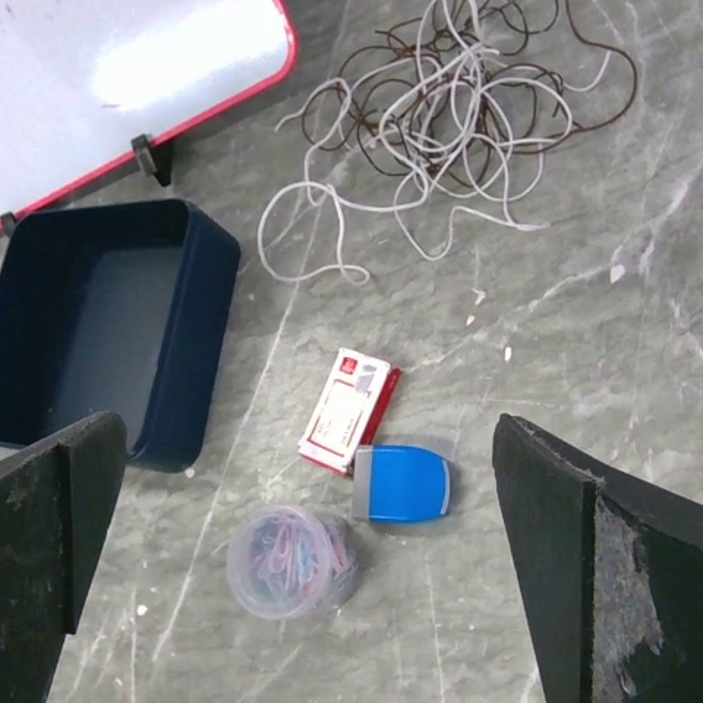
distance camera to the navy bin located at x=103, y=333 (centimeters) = 51.2
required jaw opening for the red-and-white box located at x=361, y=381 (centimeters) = 3.9
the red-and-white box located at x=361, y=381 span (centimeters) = 7.1
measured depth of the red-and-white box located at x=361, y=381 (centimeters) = 38.7
